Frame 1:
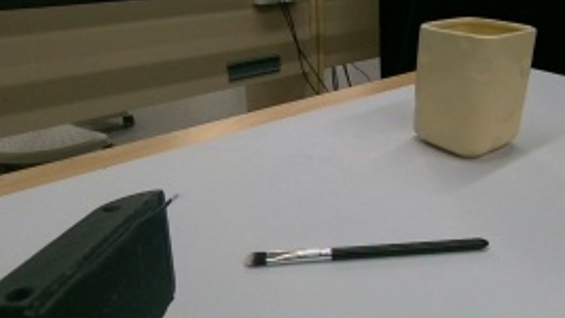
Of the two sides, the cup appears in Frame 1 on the right.
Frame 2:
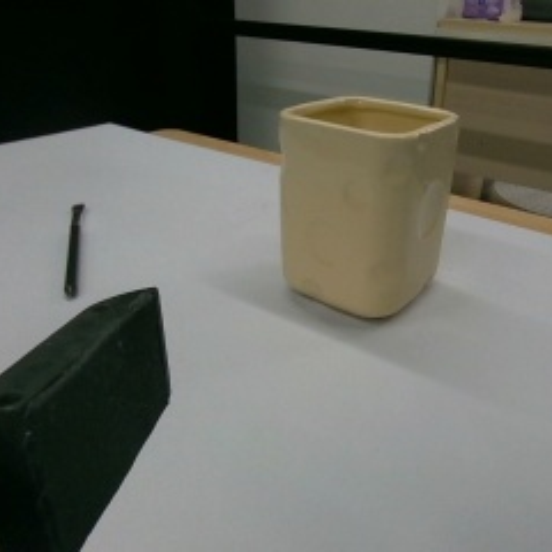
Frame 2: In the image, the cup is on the right.
